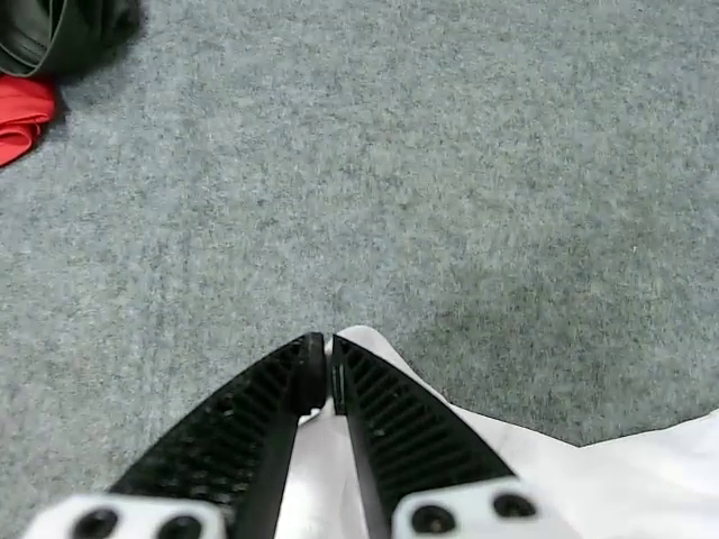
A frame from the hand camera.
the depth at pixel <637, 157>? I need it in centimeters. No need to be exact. Roughly 29cm.
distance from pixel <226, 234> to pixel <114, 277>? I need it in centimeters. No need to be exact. Roughly 6cm.
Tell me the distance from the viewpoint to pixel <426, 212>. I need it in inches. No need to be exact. Roughly 11in.
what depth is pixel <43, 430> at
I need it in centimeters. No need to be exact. Roughly 25cm.
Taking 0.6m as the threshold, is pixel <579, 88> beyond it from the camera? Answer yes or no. No.
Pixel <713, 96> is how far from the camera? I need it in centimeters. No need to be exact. Roughly 30cm.
